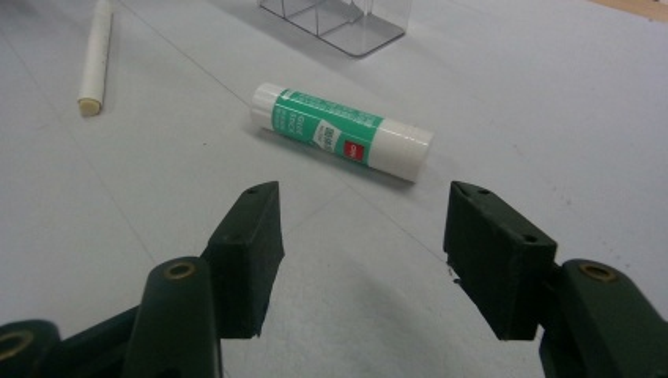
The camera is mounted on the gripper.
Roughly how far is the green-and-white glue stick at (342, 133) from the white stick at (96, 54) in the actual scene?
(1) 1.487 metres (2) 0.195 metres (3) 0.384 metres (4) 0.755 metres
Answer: 2
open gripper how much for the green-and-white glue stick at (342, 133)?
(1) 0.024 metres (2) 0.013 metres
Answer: 1
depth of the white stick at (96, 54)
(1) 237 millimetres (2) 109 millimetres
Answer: 1
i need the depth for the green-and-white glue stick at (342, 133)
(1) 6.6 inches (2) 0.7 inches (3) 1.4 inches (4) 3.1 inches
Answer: 1
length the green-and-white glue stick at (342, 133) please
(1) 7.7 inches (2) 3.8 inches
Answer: 2
